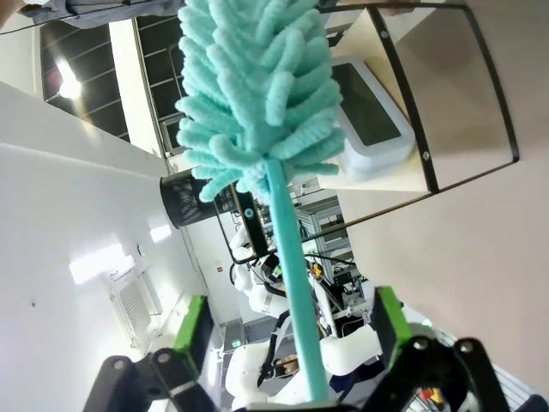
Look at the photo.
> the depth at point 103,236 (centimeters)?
280.9 cm
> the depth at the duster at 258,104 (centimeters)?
15.1 cm
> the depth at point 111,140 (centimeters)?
367.6 cm
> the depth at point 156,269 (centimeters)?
398.0 cm
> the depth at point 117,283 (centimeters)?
276.9 cm
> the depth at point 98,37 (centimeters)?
461.2 cm
